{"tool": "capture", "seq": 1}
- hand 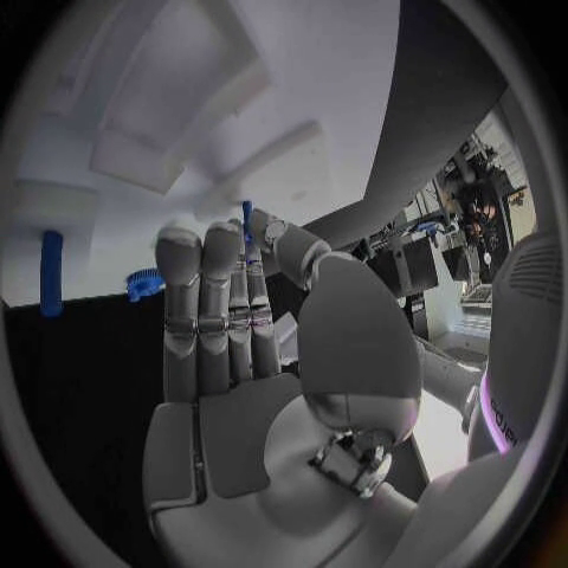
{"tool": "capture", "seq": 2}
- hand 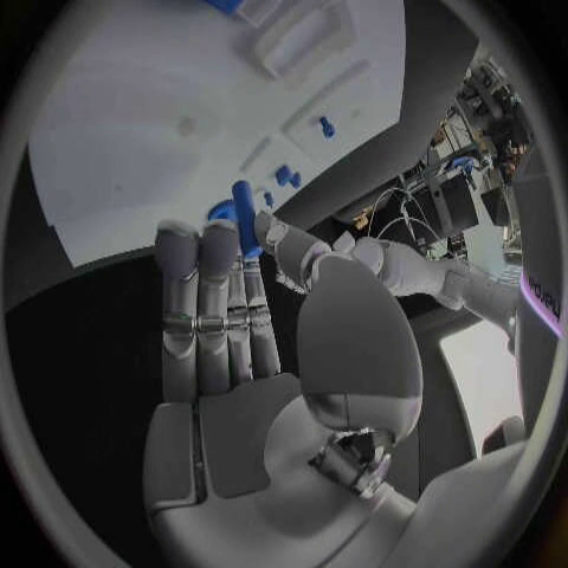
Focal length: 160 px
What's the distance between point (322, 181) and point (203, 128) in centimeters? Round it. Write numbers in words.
twenty-nine centimetres

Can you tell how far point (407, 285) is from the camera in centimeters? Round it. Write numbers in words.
thirty-three centimetres

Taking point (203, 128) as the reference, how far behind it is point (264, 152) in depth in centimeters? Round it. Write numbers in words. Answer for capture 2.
seven centimetres

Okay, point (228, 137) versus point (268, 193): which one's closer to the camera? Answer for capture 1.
point (228, 137)

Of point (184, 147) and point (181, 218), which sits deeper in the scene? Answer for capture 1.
point (181, 218)

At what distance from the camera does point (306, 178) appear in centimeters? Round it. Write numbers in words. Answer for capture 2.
twenty-eight centimetres

